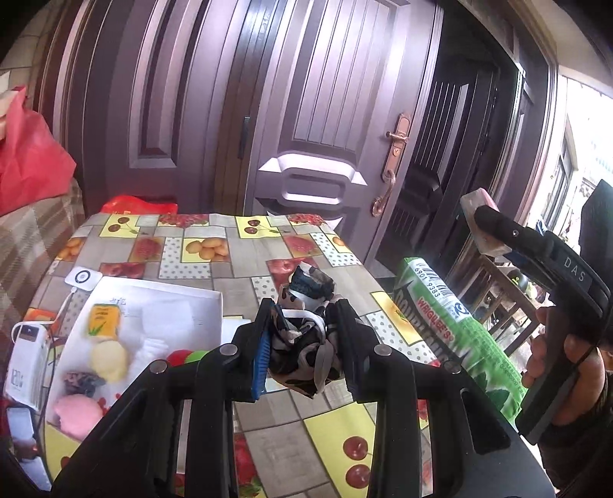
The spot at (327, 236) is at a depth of 71.2 centimetres.
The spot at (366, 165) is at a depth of 101.7 centimetres.
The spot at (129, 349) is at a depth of 26.7 centimetres.
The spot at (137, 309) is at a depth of 34.2 centimetres.
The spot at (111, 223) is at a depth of 50.8 centimetres.
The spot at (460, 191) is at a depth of 143.3 centimetres.
